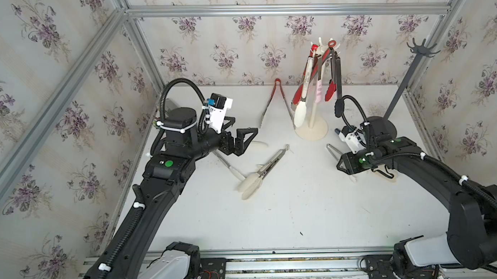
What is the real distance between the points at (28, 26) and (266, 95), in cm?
81.1
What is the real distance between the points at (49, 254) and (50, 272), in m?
0.046
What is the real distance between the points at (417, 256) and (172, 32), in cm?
109.6
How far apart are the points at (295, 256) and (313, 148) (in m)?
0.387
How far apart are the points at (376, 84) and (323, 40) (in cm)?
37.1
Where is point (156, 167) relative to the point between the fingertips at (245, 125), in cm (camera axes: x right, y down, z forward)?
-15.1, 7.3, -21.1
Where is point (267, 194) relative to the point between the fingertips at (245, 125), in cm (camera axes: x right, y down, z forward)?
5.4, 25.2, 17.2
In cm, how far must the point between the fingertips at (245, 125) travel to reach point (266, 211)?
32.4
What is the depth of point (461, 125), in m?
0.954
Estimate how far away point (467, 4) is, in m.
0.925
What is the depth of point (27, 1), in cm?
60.7
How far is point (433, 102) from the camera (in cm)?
111.7
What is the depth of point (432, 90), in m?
1.129
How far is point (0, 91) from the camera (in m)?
0.547
